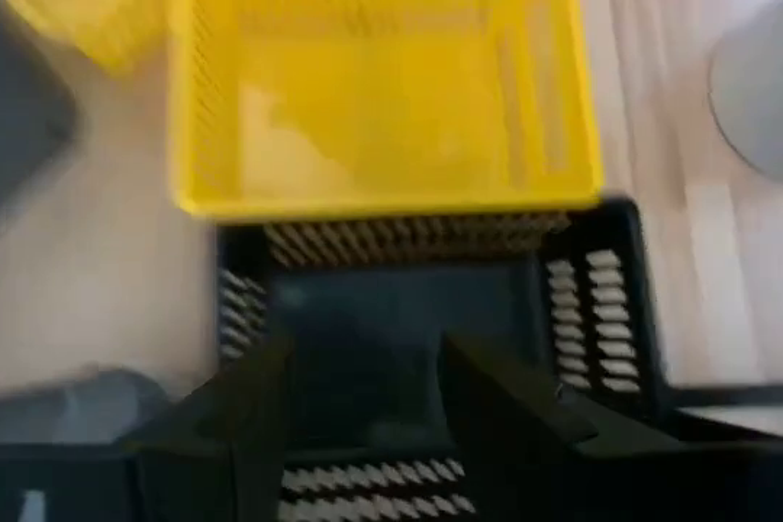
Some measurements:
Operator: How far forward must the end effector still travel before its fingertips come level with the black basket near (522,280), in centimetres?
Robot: 11.0 cm.
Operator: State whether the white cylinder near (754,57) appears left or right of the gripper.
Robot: Right.
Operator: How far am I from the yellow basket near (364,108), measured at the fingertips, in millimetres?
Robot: 157 mm.
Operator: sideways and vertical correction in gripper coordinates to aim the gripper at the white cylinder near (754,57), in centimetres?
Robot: Right: 18.9 cm; up: 7.0 cm.
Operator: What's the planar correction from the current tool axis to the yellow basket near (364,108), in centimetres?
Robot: Right: 0.8 cm; up: 4.6 cm.
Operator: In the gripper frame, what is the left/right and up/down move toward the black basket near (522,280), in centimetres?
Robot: Right: 8.2 cm; down: 2.9 cm.
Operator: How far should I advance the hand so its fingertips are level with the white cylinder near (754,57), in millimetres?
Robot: 144 mm.
